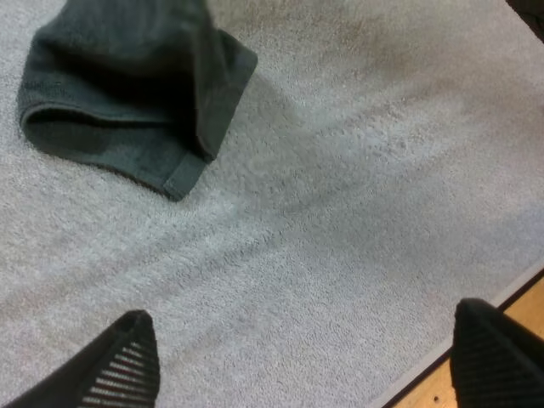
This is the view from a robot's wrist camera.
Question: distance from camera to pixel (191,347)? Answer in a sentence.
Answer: Looking through the camera, pixel (191,347) is about 13.1 inches away.

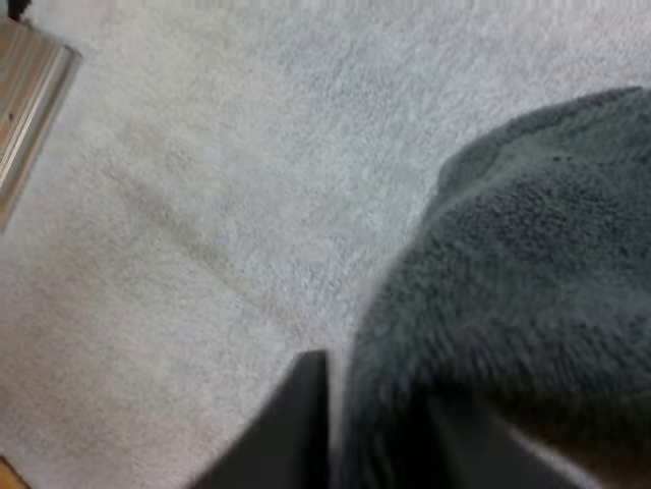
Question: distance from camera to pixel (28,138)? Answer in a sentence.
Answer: Looking through the camera, pixel (28,138) is about 17.1 inches away.

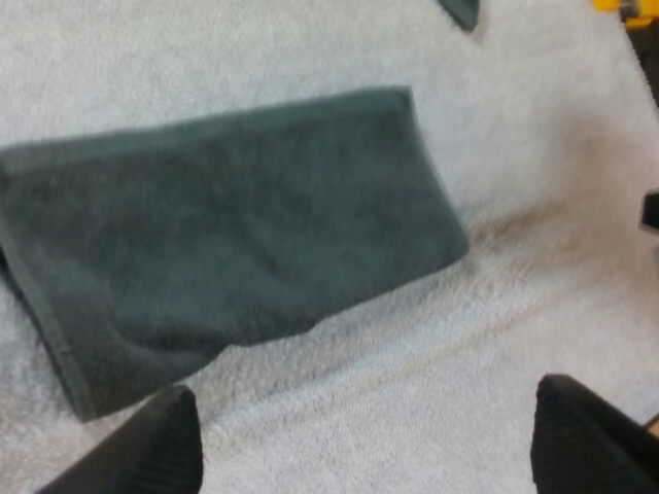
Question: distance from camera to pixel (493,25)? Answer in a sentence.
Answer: Looking through the camera, pixel (493,25) is about 20.8 inches away.

